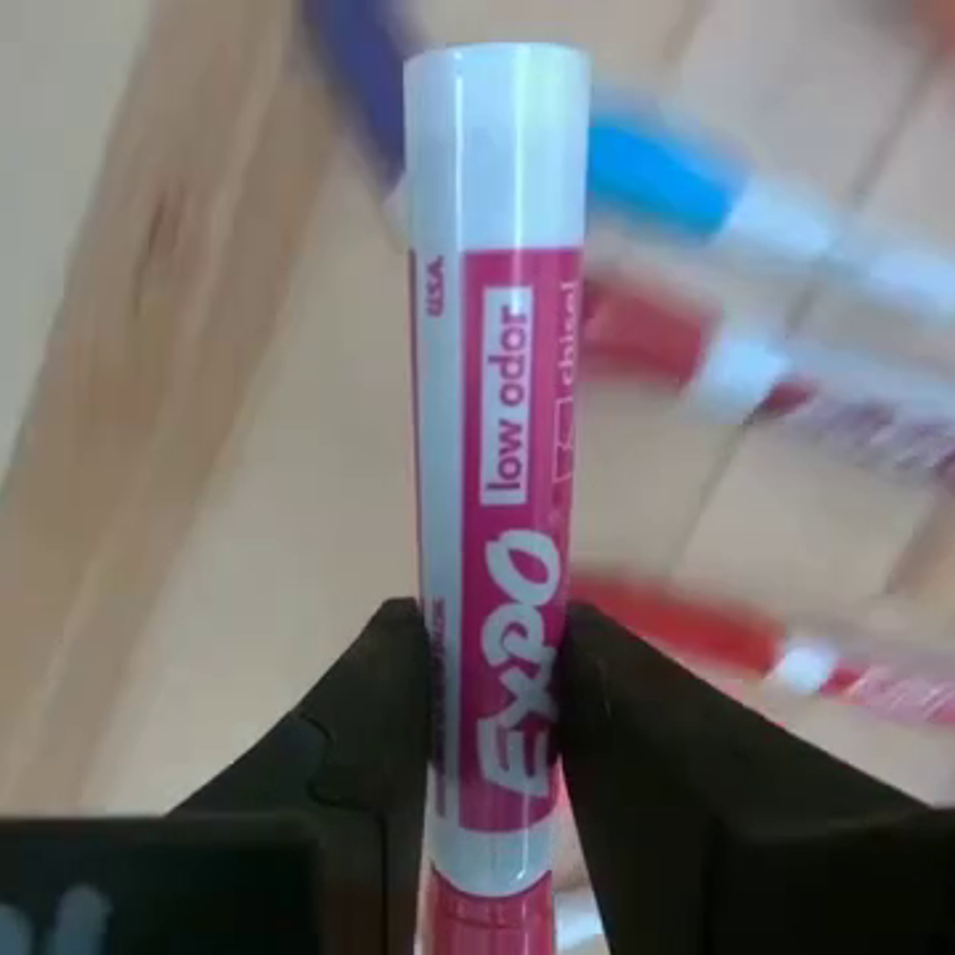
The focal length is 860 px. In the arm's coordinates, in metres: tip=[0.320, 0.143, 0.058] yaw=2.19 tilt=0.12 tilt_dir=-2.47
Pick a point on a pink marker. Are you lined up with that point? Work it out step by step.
Pink marker: pixel (494, 96)
Where the gripper would land: (489, 627)
Error right in the image ≈ -0.003 m
Error up in the image ≈ 0.060 m
Image right, in the arm's axes = (cos(yaw), sin(yaw)) = (cos(2.19), sin(2.19)) = (-0.580, 0.814)
Image up, in the arm's axes = (-sin(yaw), cos(yaw)) = (-0.814, -0.580)
Move = error right * image right + error up * image up = -0.003 * (-0.580, 0.814) + 0.060 * (-0.814, -0.580) = (-0.047, -0.037) m
Target = tip + move = (0.320, 0.143) + (-0.047, -0.037) = (0.273, 0.106) m
Length of the move = sqrt((-0.047)^2 + (-0.037)^2) = 0.060 m
Lined up (within 0.02 m)? 0.060 >= 0.02, so no
